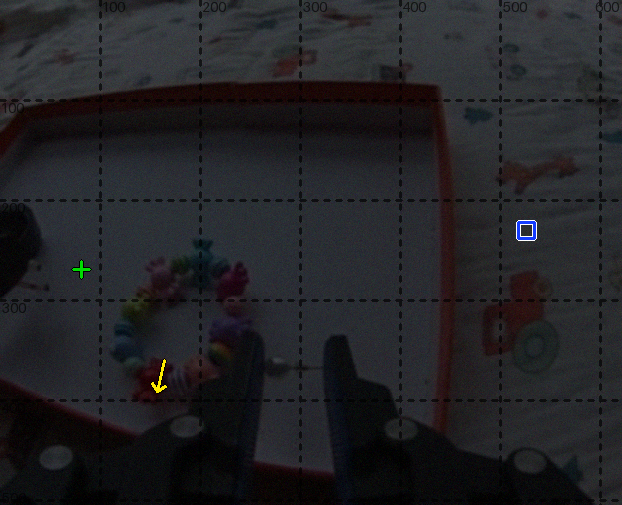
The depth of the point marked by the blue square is 18.5 cm.
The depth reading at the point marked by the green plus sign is 20.1 cm.
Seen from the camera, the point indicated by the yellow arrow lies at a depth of 15.2 cm.
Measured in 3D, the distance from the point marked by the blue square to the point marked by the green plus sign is 22.3 cm.
